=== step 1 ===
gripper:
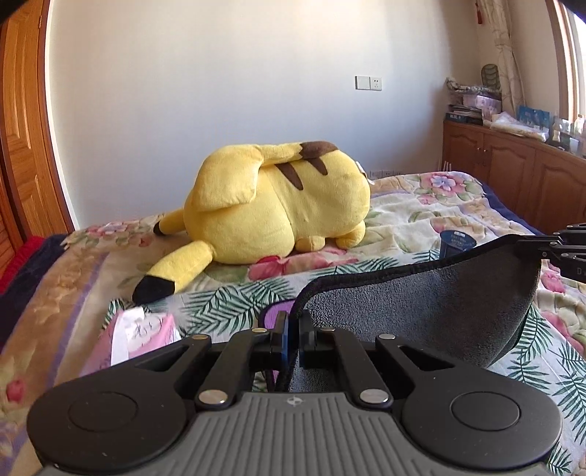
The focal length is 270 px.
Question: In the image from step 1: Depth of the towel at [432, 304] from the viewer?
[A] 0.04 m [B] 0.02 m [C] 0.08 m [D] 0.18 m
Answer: D

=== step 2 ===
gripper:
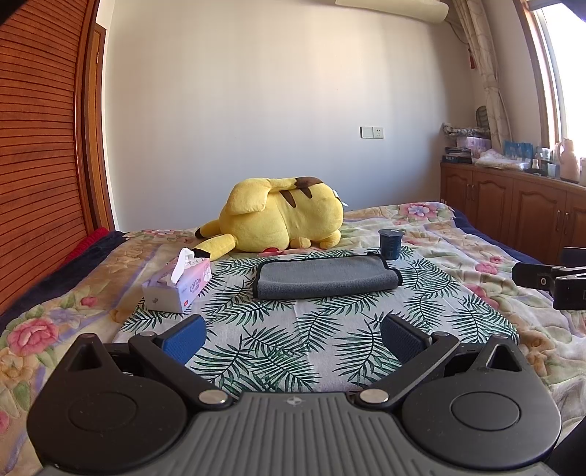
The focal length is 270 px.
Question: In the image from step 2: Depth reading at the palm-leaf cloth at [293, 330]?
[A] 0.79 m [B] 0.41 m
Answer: B

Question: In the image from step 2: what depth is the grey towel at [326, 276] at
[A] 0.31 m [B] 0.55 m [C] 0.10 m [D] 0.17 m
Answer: B

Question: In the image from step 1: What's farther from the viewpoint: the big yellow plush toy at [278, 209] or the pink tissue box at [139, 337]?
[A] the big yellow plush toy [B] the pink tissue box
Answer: A

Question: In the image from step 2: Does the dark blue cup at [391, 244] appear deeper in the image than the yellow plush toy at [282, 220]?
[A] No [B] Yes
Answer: A

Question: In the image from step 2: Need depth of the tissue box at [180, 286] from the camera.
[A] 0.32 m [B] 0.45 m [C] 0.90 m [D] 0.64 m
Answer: B

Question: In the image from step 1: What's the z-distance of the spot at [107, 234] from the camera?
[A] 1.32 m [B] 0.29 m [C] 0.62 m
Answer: C

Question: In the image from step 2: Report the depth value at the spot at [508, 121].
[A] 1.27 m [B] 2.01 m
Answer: A

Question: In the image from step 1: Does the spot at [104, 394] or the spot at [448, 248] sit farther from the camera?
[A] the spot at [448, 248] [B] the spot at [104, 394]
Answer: A

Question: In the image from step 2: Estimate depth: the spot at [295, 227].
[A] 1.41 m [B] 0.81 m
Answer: B

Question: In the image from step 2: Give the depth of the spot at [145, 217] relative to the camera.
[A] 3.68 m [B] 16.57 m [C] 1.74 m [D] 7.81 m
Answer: C

